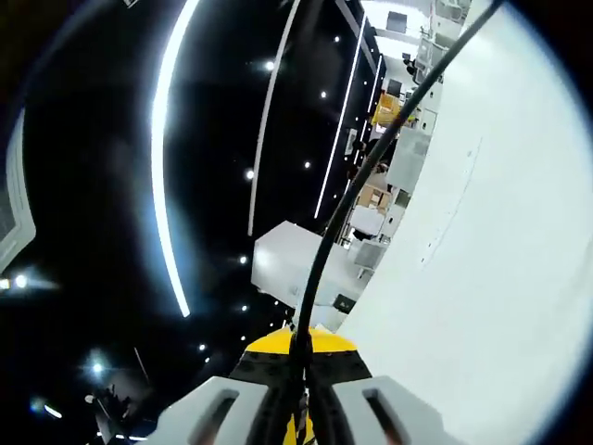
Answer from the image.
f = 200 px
Between pixel (418,260) and pixel (235,155), the more distant from the lens is pixel (235,155).
The depth of pixel (186,336) is ten feet.
Measured from the camera, pixel (132,215) is five feet away.
Depth-wise, of pixel (321,225) and pixel (260,181), the nearer is pixel (260,181).
Looking through the camera, pixel (300,283) is about ten feet away.
Measured point to point, pixel (321,225) and pixel (235,155) are twelve feet apart.
